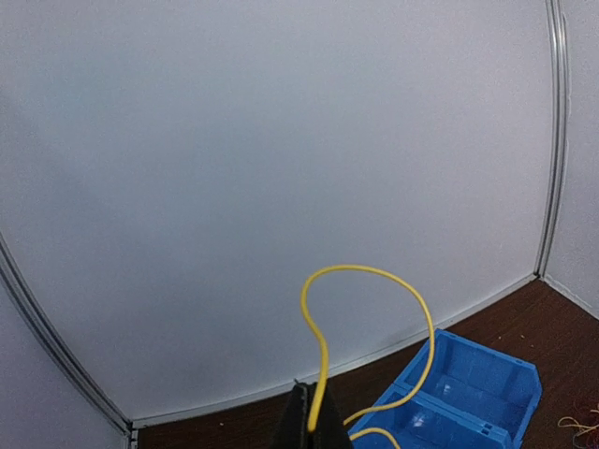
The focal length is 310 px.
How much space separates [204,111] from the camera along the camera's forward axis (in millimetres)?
398

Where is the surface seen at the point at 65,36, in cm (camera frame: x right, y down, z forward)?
(-33.7, -27.4, 28.8)

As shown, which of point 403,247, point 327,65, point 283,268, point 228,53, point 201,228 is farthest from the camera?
point 403,247

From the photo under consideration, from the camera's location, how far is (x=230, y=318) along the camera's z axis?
1.758 feet

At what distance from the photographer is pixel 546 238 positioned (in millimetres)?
721

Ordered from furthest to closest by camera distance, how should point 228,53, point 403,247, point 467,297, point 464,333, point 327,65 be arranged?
point 467,297 > point 464,333 > point 403,247 > point 327,65 > point 228,53

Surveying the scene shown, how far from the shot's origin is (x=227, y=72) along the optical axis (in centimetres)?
38.5

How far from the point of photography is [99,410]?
502mm

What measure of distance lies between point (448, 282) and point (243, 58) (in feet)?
1.997

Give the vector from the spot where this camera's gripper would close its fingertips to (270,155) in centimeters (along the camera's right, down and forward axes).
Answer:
(-5.6, -16.7, 35.7)

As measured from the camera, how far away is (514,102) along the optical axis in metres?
0.536

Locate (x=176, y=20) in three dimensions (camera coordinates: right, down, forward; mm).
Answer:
(-177, -289, 334)

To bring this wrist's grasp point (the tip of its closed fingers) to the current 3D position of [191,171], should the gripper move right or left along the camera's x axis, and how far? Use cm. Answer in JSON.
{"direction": "left", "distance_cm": 16.7}

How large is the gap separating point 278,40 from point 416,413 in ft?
1.970

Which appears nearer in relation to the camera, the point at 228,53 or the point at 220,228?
the point at 228,53

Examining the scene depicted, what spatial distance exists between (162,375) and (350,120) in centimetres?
58.7

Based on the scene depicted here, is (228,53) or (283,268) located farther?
(283,268)

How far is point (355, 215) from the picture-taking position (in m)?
0.528

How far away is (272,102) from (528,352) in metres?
0.707

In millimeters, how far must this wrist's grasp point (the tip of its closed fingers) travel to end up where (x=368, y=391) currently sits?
560

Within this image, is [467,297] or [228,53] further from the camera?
[467,297]

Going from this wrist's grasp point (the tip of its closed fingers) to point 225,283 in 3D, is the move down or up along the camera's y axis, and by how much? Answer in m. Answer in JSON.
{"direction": "down", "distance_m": 0.030}

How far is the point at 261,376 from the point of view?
0.611m

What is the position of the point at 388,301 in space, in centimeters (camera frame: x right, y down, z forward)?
(16.8, 14.0, 62.9)

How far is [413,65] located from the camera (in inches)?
17.76

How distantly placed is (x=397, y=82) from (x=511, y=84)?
0.981 ft

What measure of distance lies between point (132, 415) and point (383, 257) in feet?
2.160
